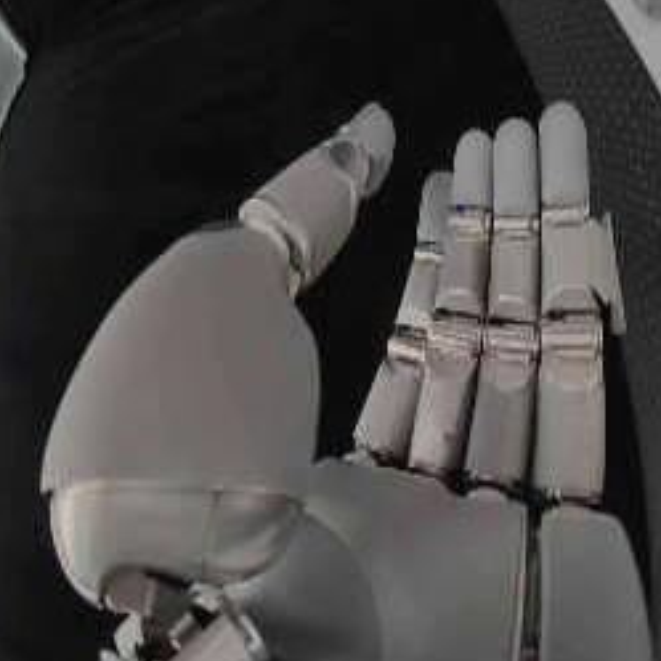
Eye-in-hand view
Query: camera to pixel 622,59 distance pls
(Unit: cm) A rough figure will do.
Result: Maybe 17cm.
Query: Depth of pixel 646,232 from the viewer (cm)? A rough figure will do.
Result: About 19cm from the camera.
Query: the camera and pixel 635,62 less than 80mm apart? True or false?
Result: False
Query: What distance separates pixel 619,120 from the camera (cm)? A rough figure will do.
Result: The camera is 20cm from pixel 619,120.
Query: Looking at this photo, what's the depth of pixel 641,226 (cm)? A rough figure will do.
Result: It's about 20cm away.
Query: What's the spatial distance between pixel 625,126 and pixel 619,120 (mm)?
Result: Around 6mm, point to point.
